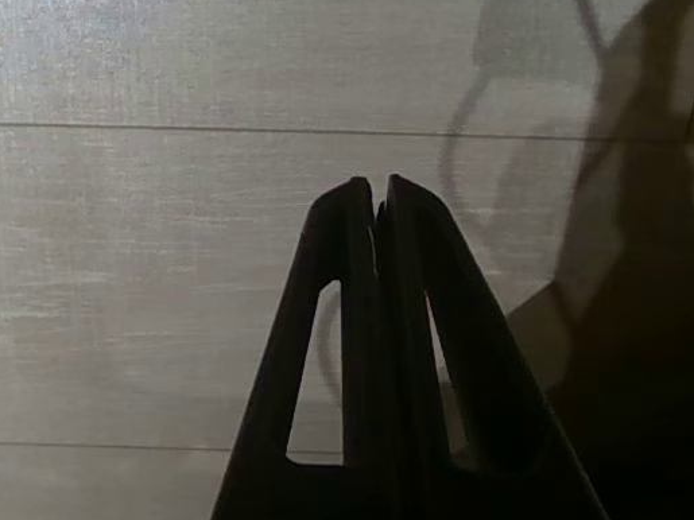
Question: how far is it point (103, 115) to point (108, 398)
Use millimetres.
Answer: Around 168 millimetres.

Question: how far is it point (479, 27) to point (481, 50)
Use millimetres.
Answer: Around 11 millimetres.

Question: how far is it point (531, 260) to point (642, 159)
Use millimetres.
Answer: Around 75 millimetres.

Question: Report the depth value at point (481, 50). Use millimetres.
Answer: Around 423 millimetres.

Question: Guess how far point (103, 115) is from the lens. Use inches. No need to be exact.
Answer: Around 17 inches.

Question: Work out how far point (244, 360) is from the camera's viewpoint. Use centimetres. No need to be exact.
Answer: Around 49 centimetres.

